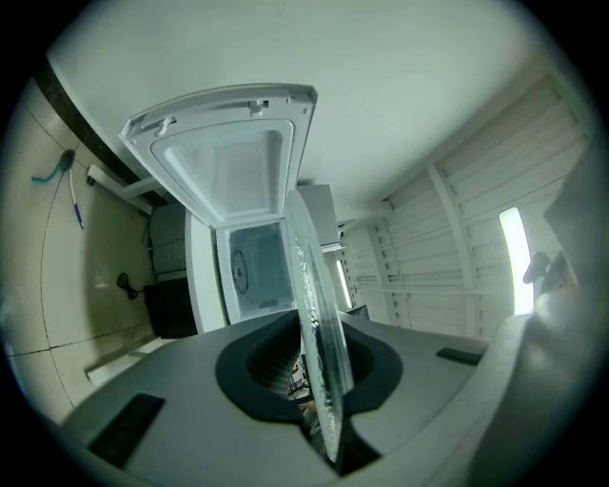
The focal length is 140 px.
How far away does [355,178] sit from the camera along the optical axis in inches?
53.42

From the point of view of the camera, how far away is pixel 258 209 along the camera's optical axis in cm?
38.2

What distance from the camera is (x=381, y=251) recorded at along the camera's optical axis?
269.6 cm

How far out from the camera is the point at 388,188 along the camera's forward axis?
69.48 inches

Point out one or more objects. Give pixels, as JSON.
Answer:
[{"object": "plate", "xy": [313, 315]}]

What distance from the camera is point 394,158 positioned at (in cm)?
110.9

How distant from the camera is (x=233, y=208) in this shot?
0.343m

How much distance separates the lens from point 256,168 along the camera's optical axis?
0.755 ft

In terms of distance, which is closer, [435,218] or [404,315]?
[435,218]

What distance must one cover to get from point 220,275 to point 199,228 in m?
0.161

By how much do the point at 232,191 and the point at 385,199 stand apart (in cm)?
258.7

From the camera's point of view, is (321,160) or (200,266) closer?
(200,266)

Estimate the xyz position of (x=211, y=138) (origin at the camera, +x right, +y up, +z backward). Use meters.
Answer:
(-0.125, 0.138, -0.144)

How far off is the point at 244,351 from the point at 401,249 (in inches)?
106.88

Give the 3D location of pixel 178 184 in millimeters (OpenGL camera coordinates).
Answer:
(-218, 100, -187)

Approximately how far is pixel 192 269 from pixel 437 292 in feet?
8.490

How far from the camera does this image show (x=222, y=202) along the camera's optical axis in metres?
0.300
